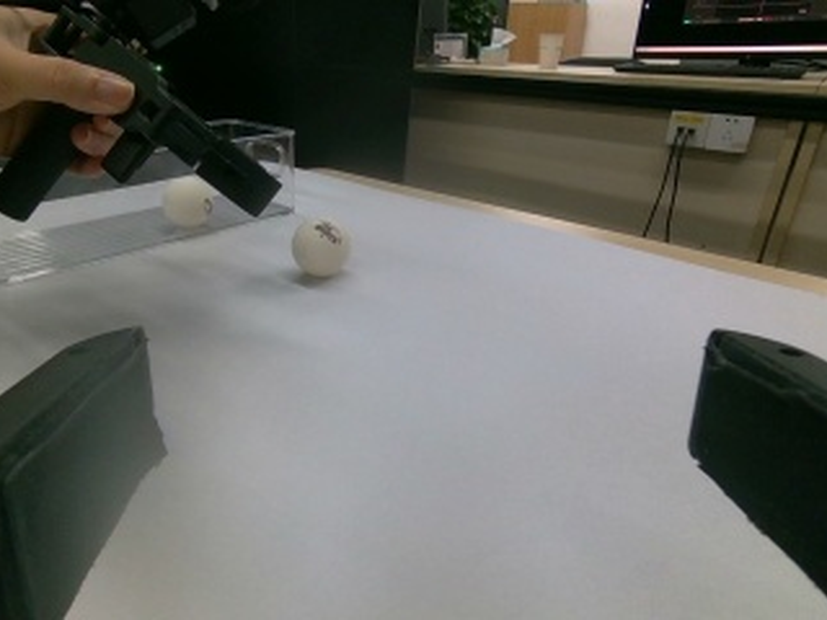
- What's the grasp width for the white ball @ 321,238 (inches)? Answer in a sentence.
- The span of the white ball @ 321,238 from edge to edge is 1.4 inches.
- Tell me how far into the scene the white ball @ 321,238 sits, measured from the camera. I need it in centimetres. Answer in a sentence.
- Looking through the camera, the white ball @ 321,238 is about 35.8 centimetres away.
